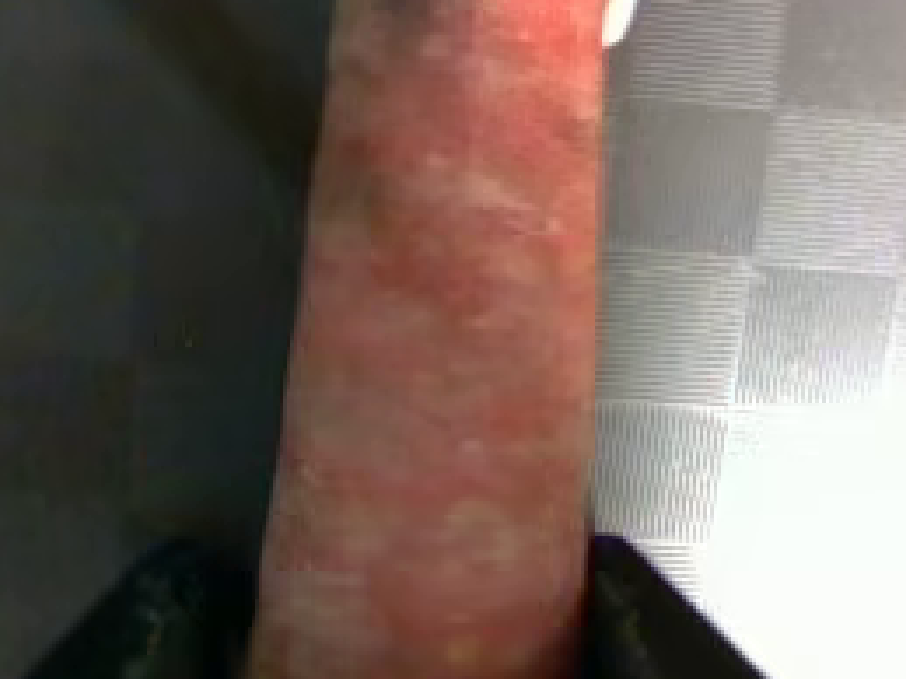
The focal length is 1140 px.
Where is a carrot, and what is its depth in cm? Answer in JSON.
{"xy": [428, 509], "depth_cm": 7.3}
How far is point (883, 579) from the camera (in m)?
0.097
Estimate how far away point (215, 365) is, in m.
0.093
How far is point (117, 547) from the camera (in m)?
0.096
